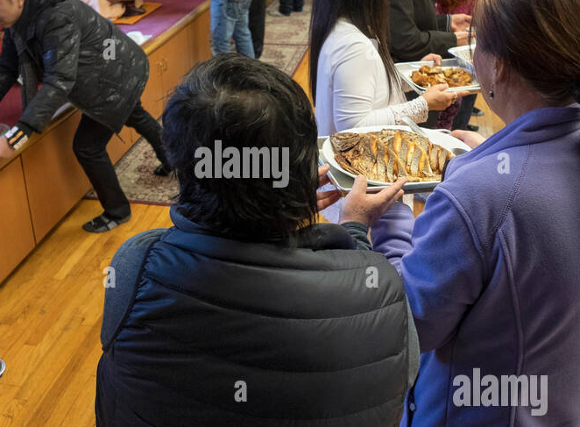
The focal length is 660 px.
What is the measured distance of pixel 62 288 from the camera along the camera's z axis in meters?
2.91

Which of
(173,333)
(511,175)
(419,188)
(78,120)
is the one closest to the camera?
(173,333)

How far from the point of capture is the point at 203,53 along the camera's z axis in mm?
5438

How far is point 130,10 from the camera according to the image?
15.9ft

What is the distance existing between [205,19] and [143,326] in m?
4.82

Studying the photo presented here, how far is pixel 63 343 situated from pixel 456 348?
1.91 m

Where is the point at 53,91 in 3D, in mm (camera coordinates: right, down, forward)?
(-1030, -531, 2818)

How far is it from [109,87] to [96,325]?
3.67 ft

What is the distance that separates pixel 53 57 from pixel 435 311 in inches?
91.5

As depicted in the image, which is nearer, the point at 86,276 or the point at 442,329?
the point at 442,329

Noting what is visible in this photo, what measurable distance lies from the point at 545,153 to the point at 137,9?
437cm

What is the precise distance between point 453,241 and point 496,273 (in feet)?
0.25

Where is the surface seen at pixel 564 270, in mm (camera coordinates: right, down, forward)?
(399, 83, 1003)

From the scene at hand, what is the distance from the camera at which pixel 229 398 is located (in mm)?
837

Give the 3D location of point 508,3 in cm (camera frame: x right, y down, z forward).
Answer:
(33, -32, 105)

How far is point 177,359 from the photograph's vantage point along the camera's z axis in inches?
33.1

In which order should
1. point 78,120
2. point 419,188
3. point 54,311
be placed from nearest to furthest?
point 419,188 → point 54,311 → point 78,120

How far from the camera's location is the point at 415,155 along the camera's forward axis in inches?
65.2

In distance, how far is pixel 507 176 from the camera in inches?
39.3

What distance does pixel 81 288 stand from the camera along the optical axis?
9.58ft

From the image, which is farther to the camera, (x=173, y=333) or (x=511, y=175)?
(x=511, y=175)

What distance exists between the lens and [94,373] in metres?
2.46

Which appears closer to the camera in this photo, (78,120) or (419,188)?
(419,188)
